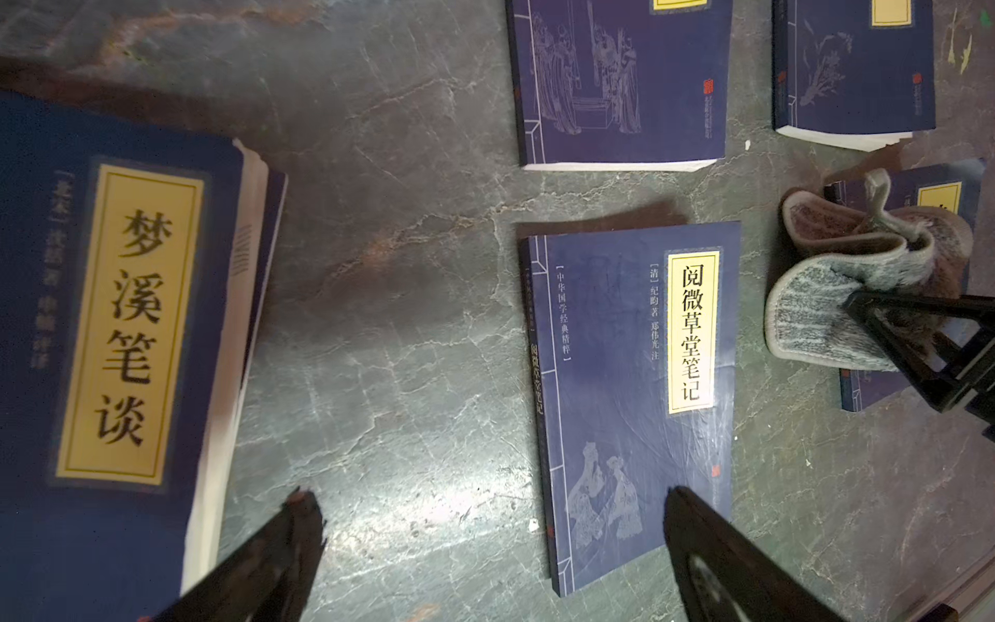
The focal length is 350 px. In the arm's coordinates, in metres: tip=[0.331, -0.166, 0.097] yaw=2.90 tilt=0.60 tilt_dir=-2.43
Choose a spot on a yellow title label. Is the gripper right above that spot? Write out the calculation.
Yellow title label: pixel (146, 206)
Going straight down, the gripper lands at: (430, 418)
Error right in the image ≈ -0.097 m
Error up in the image ≈ 0.081 m
Image right, in the arm's axes = (cos(yaw), sin(yaw)) = (cos(2.90), sin(2.90)) = (-0.971, 0.239)
Image up, in the arm's axes = (-sin(yaw), cos(yaw)) = (-0.239, -0.971)
Move = error right × image right + error up × image up = -0.097 × (-0.971, 0.239) + 0.081 × (-0.239, -0.971) = (0.075, -0.102) m
Goal = tip + move = (0.331, -0.166) + (0.075, -0.102) = (0.406, -0.268) m
Length of the move = √(0.075² + (-0.102)²) = 0.127 m
Lined up (within 0.02 m)? 0.127 ≥ 0.02, so no
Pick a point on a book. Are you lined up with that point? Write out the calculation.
Book: pixel (630, 296)
Going straight down, the gripper lands at: (430, 418)
Error right in the image ≈ 0.115 m
Error up in the image ≈ 0.058 m
Image right, in the arm's axes = (cos(yaw), sin(yaw)) = (cos(2.90), sin(2.90)) = (-0.971, 0.239)
Image up, in the arm's axes = (-sin(yaw), cos(yaw)) = (-0.239, -0.971)
Move = error right × image right + error up × image up = 0.115 × (-0.971, 0.239) + 0.058 × (-0.239, -0.971) = (-0.126, -0.029) m
Goal = tip + move = (0.331, -0.166) + (-0.126, -0.029) = (0.205, -0.195) m
Length of the move = √((-0.126)² + (-0.029)²) = 0.129 m
Lined up (within 0.02 m)? 0.129 ≥ 0.02, so no
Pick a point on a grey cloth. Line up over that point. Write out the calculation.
Grey cloth: pixel (903, 251)
Going straight down, the gripper lands at: (430, 418)
Error right in the image ≈ 0.284 m
Error up in the image ≈ 0.084 m
Image right, in the arm's axes = (cos(yaw), sin(yaw)) = (cos(2.90), sin(2.90)) = (-0.971, 0.239)
Image up, in the arm's axes = (-sin(yaw), cos(yaw)) = (-0.239, -0.971)
Move = error right × image right + error up × image up = 0.284 × (-0.971, 0.239) + 0.084 × (-0.239, -0.971) = (-0.296, -0.014) m
Goal = tip + move = (0.331, -0.166) + (-0.296, -0.014) = (0.035, -0.180) m
Length of the move = √((-0.296)² + (-0.014)²) = 0.296 m
Lined up to begin with (within 0.02 m)? 0.296 ≥ 0.02, so no
